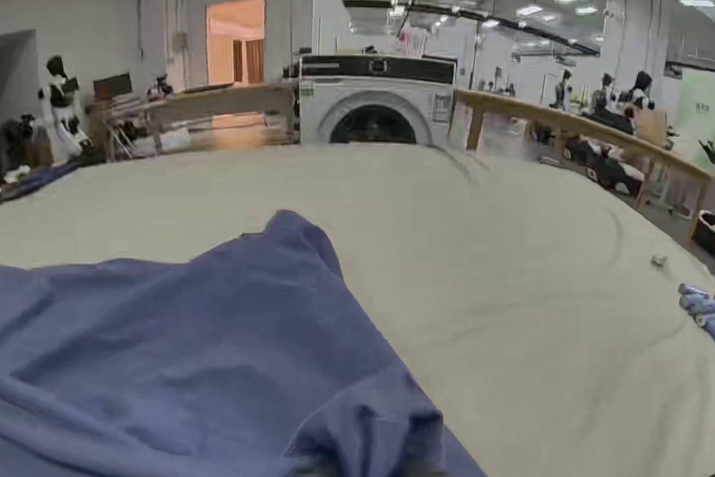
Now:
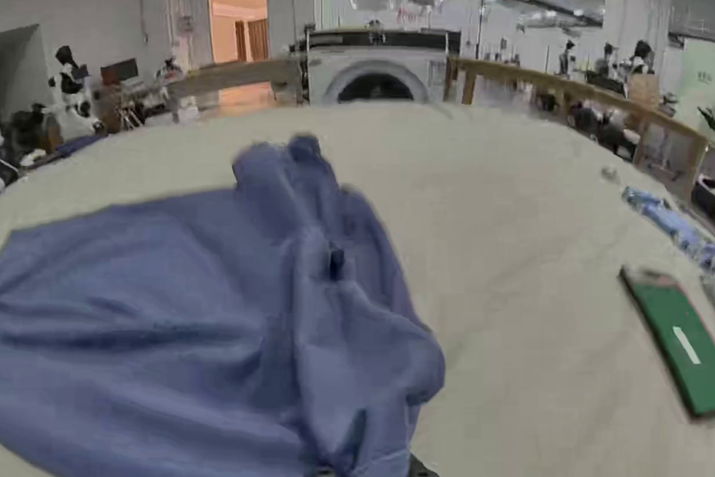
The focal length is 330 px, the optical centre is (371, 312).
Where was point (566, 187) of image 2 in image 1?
[629, 305]
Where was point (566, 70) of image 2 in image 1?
[562, 101]
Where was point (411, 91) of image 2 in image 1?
[413, 127]
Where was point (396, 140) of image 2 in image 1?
[408, 220]
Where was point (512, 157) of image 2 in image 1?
[557, 250]
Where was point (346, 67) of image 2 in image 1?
[343, 97]
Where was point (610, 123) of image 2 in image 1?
[609, 158]
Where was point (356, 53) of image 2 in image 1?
[354, 83]
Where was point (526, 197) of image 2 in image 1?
[595, 344]
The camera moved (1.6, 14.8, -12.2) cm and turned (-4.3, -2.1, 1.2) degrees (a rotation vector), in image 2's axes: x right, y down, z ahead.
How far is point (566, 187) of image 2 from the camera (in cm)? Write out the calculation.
Match in image 1: (629, 305)
Lens distortion: too large to triangulate
Depth ~ 41.1 cm
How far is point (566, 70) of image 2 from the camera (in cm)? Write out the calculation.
Match in image 1: (562, 101)
Lens distortion: too large to triangulate
Depth ~ 417.2 cm
